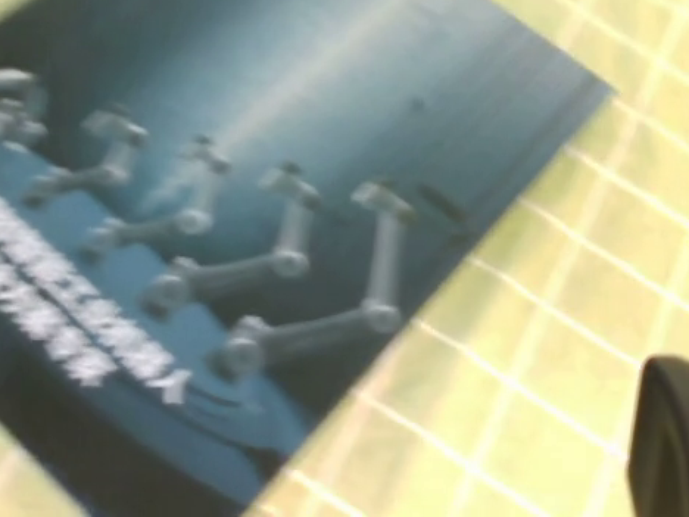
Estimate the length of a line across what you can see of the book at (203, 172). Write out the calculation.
Actual size: about 20.8 cm
Endpoints: (17, 9), (392, 338)
Size in pixels = sqrt((392 - 17)^2 + (338 - 9)^2) = 499 px
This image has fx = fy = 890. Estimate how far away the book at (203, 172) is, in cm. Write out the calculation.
Distance from the camera = focal length * actual size / size in pixels = 890 * 20.8 / 499 = 37.1 cm
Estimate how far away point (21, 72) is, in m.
0.367
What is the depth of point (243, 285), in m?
0.347
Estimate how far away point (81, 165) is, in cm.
35.4
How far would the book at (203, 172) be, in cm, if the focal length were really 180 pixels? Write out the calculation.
Distance from the camera = focal length * actual size / size in pixels = 180 * 20.8 / 499 = 7.5 cm
